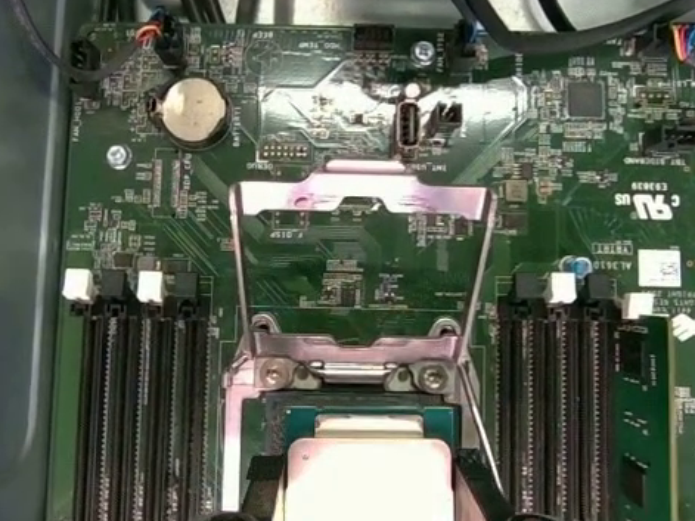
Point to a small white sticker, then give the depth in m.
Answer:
[658, 264], 0.182 m

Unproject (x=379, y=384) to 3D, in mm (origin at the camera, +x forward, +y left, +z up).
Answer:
(169, -9, -35)

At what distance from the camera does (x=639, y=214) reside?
183 millimetres

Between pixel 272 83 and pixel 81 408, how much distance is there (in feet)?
0.374

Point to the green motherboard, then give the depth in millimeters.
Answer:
(574,173), 183 millimeters

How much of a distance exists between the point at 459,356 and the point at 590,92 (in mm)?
93

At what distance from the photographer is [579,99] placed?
184 mm

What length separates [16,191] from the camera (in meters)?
0.156

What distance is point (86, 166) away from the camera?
179 millimetres

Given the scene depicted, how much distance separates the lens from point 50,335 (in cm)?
17.3

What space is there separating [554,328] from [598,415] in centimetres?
2.9

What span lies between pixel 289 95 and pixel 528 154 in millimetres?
77

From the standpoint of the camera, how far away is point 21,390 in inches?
6.38

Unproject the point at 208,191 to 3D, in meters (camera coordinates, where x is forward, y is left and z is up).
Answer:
(0.180, 0.043, 0.022)

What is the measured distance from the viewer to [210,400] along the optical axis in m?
0.175

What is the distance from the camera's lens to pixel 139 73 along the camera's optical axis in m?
0.181
